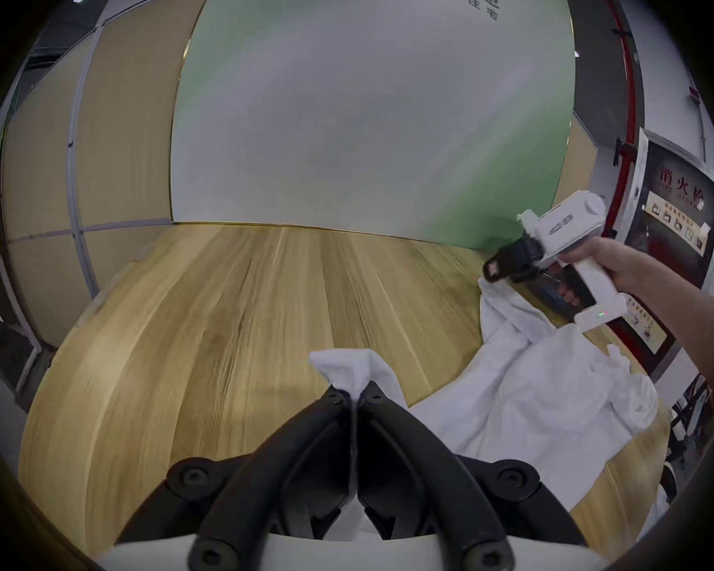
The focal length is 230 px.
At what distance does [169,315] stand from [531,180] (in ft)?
2.993

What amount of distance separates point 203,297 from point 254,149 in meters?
0.320

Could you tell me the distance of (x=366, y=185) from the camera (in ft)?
1.556

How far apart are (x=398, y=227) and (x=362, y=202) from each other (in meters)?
0.111

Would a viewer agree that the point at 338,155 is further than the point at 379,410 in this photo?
Yes

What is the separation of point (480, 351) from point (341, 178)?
41.8 centimetres

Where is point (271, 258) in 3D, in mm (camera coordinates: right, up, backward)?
(-140, 44, -357)

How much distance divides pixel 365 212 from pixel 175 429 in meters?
0.509

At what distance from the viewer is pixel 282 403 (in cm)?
16.4

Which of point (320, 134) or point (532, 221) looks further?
point (320, 134)

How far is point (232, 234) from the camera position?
413 millimetres

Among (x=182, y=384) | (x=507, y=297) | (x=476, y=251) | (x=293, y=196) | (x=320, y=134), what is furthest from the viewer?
(x=476, y=251)

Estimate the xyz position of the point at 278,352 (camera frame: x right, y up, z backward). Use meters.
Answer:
(-0.077, -0.065, -0.208)

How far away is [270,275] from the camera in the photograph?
0.316 m

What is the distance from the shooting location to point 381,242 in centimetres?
50.5

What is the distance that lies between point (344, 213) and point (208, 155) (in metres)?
0.330

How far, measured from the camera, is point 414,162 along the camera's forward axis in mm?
463

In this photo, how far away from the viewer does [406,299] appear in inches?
13.06

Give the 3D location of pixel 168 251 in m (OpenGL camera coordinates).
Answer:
(-0.340, 0.062, -0.316)

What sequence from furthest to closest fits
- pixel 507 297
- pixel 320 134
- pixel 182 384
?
pixel 320 134, pixel 507 297, pixel 182 384

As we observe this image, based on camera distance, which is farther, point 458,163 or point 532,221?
point 458,163

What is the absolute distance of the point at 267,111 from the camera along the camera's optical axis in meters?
0.341

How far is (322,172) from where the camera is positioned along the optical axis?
439 mm
